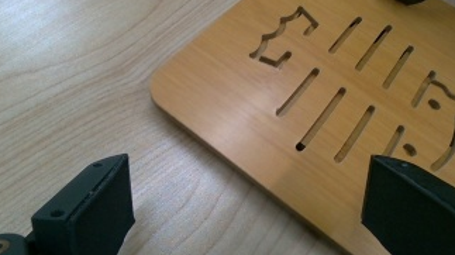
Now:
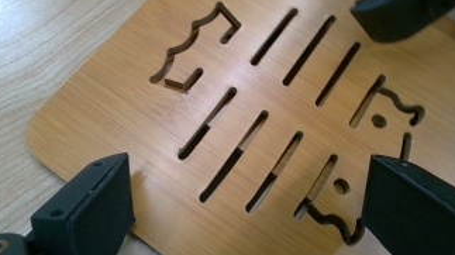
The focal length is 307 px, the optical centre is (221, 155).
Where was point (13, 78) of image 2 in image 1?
[105, 75]
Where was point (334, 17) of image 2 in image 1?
[391, 26]
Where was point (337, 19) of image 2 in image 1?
[393, 28]
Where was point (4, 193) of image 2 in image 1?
hidden
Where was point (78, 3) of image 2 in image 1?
[156, 12]
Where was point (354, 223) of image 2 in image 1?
hidden
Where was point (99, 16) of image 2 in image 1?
[175, 23]
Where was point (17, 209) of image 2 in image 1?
hidden
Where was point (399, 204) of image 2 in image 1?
on the gripper
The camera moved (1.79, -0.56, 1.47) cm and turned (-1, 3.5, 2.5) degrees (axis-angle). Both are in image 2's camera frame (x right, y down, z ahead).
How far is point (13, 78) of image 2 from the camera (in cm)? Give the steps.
Match in image 1: (105, 75)
Lens distortion: small
With the camera's turn undone = (105, 75) rotated by (1, -3.5, -2.5) degrees = (79, 73)
Parallax in x = 79 - 13 = 66 px
Pixels from centre = 79 - 221 = -142 px
Depth = (focal length * move right - pixels from centre * move ahead) / parallax = (307 * 1.79 - (-142) * 1.47) / 66 = (549.53 - (-208.74)) / 66 = 758.27 / 66 = 11.5 cm
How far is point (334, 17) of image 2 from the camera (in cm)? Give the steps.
Match in image 1: (391, 26)
Lens distortion: small
With the camera's turn undone = (391, 26) rotated by (1, -3.5, -2.5) degrees = (363, 17)
Parallax in x = 363 - 334 = 29 px
Pixels from centre = 363 - 221 = 142 px
Depth = (focal length * move right - pixels from centre * move ahead) / parallax = (307 * 1.79 - 142 * 1.47) / 29 = (549.53 - 208.74) / 29 = 340.79 / 29 = 11.8 cm
